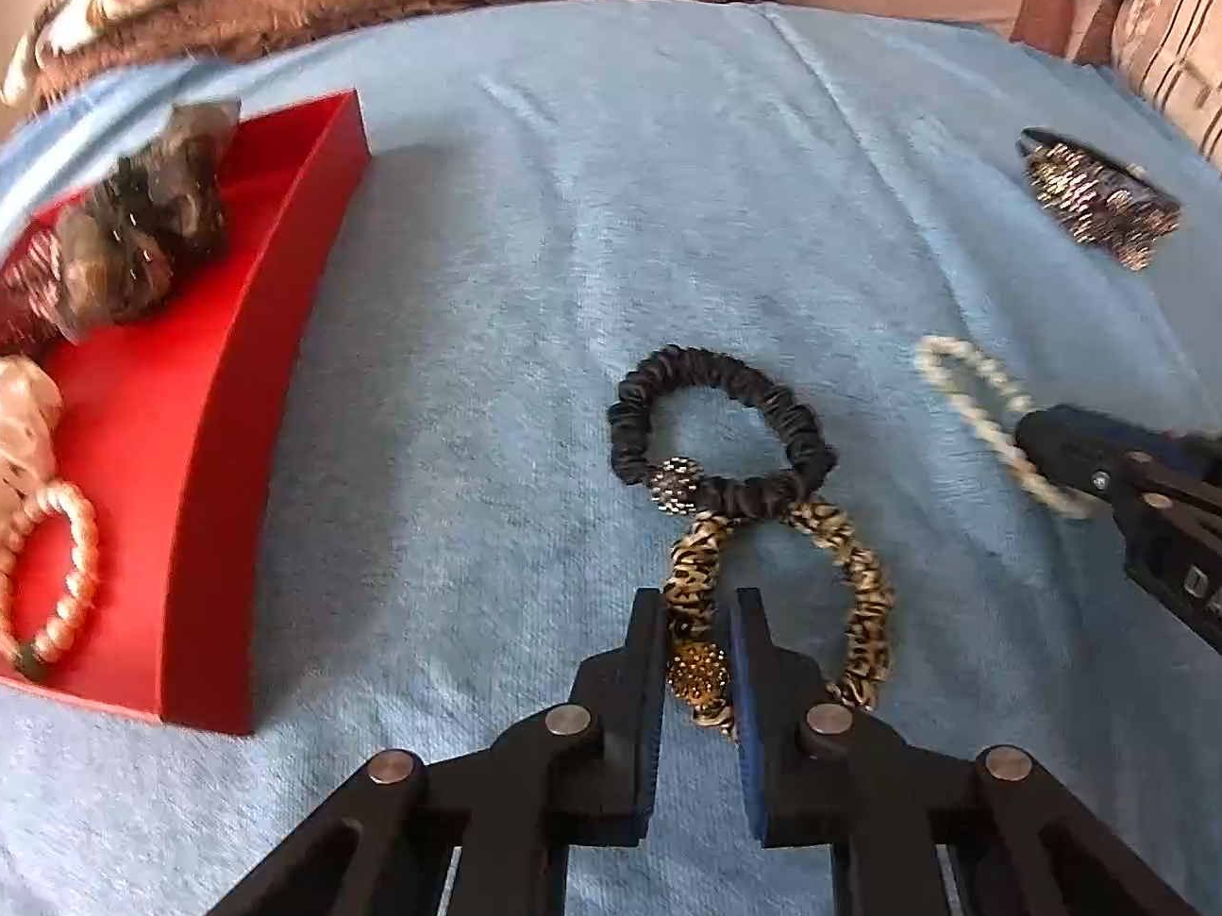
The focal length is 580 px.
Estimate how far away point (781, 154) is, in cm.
22.6
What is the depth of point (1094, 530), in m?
0.152
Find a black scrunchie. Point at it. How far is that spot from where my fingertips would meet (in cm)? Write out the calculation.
Where the fingertips would meet: pixel (698, 608), depth ≈ 13.1 cm
Black scrunchie: pixel (664, 371), depth ≈ 15.7 cm
Forward = object depth - fingertip depth = 15.7 - 13.1 = 2.6 cm
Right of the fingertips ≈ -0.9 cm
Down from the fingertips ≈ -5.8 cm
Straight-line distance = sqrt(forward^2 + right^2 + down^2) = sqrt(2.6^2 + (-0.9)^2 + (-5.8)^2) = 6.4 cm
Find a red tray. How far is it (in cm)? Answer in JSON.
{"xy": [224, 371], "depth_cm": 10.6}
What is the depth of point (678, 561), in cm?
13.0
